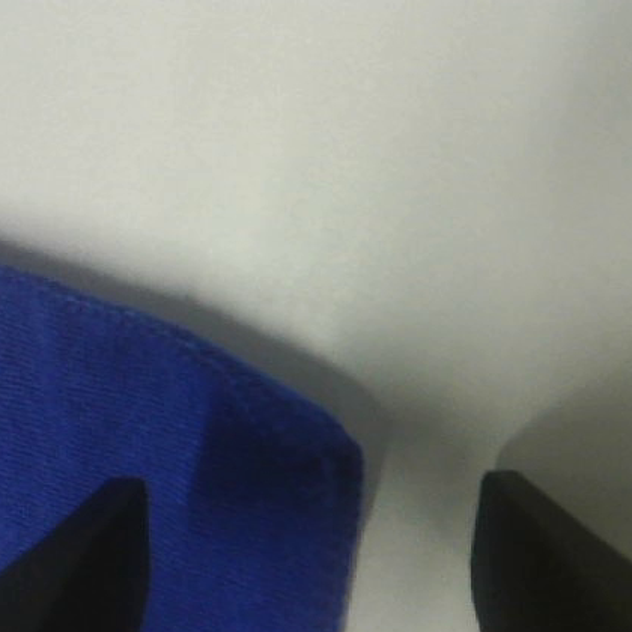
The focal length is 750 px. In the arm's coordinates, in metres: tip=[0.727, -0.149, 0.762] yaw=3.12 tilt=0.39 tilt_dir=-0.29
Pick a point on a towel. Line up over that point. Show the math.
Towel: at (54, 437)
Where the gripper would land: (335, 495)
Error right in the image ≈ -0.057 m
Error up in the image ≈ 0.003 m
Image right, in the arm's axes = (cos(yaw), sin(yaw)) = (cos(3.12), sin(3.12)) = (-1.000, 0.022)
Image up, in the arm's axes = (-sin(yaw), cos(yaw)) = (-0.022, -1.000)
Move = error right · image right + error up · image up = -0.057 · (-1.000, 0.022) + 0.003 · (-0.022, -1.000) = (0.057, -0.004) m
Target = tip + move = (0.727, -0.149) + (0.057, -0.004) = (0.784, -0.153) m
Length of the move = √(0.057² + (-0.004)²) = 0.057 m
Already lined up (within 0.02 m)? 0.057 ≥ 0.02, so no
